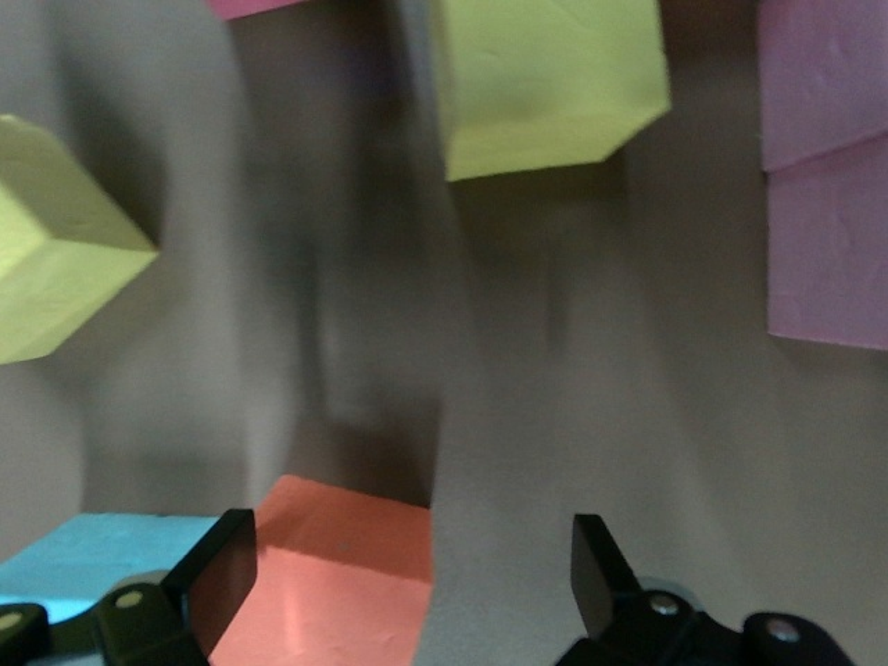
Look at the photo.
The yellow block at [72, 249] sits 13 cm from the gripper's fingertips.
In the wrist camera image, the vertical offset of the light blue block at [65, 569] from the gripper's pointing line is 1 cm down.
From the current fingertip position, the orange block at [340, 597] is reached by moving 2 cm to the left, 1 cm down and 1 cm back.
To be in line with the light blue block at [65, 569], the fingertips should slide 11 cm to the left.
